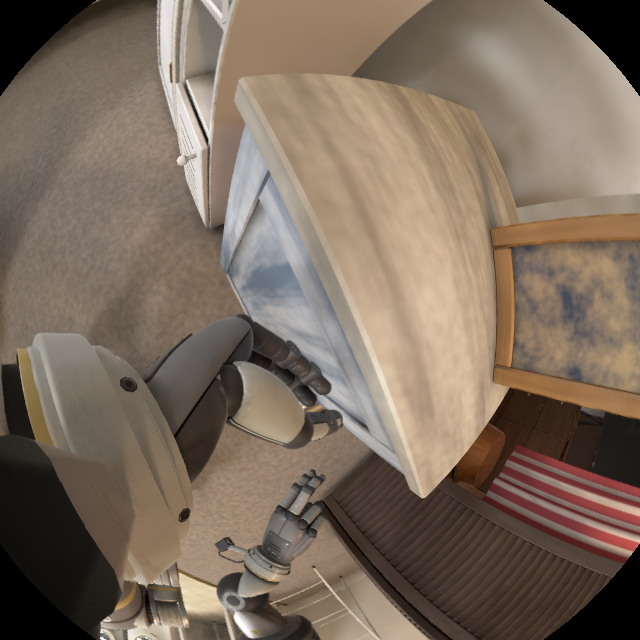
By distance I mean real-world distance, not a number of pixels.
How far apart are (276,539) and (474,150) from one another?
0.483 metres

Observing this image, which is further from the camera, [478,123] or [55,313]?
[55,313]

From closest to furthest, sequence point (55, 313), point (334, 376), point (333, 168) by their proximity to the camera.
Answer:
point (333, 168) < point (334, 376) < point (55, 313)

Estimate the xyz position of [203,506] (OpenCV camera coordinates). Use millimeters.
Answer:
(-453, 725, 631)

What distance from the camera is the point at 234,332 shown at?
9.2 centimetres

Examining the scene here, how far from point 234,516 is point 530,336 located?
1099mm

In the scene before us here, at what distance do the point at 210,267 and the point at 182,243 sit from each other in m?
0.115

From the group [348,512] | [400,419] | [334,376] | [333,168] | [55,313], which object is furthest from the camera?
[348,512]

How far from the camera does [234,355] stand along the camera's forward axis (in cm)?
8.3

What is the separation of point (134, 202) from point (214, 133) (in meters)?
0.524

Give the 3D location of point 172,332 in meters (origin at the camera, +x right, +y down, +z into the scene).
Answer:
(-0.425, 0.036, 0.586)

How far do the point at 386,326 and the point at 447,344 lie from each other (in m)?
0.056

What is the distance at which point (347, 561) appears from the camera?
1.013 m

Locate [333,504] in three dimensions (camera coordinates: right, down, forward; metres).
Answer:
(0.057, 0.777, 0.777)

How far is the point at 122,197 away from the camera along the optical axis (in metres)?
0.468

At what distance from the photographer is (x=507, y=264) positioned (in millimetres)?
147

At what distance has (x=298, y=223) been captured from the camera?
10.1 cm

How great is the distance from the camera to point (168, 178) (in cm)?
52.6

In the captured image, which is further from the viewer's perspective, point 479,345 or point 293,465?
point 293,465

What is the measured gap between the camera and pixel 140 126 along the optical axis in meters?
0.437

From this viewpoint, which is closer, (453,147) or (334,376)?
(453,147)

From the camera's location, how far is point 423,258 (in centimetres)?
11.8

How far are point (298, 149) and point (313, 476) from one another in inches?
13.85
